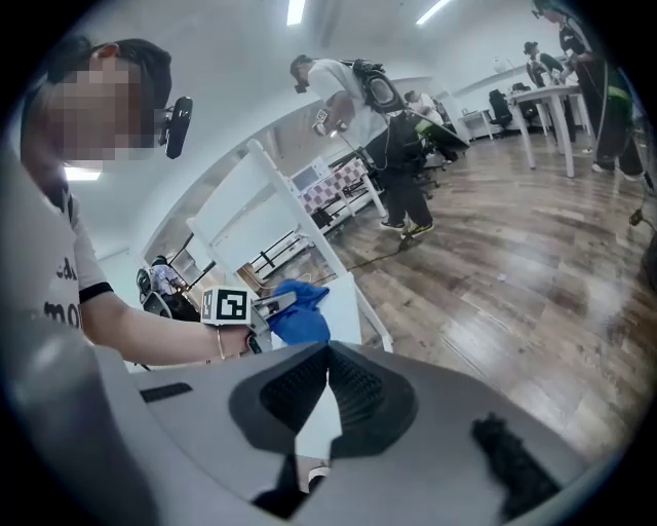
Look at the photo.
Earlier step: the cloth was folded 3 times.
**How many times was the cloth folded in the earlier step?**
3 times

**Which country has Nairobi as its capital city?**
Nairobi is the capital of Kenya.

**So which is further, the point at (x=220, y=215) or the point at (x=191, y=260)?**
the point at (x=191, y=260)

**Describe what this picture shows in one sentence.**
A fisheye view over a grey gripper shows a person with a blurred face reaching toward a blue cloth on a white table, with other people and tables in a bright room with a wood-look floor.

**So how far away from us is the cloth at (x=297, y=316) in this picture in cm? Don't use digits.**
thirty-three centimetres

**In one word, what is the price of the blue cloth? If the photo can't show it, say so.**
Unknown

